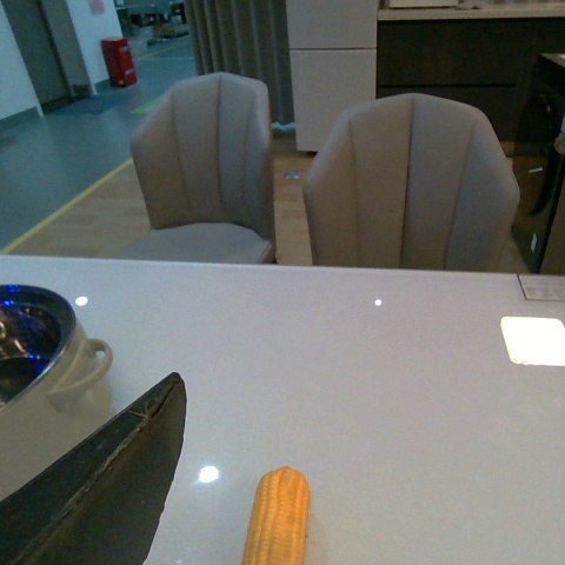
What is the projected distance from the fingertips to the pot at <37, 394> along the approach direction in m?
0.213 m

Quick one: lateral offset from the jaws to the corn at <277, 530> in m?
0.057 m to the left

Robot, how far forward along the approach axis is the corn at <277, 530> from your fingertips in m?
0.145 m

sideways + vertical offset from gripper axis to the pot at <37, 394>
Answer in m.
0.260 m to the left, then 0.201 m down

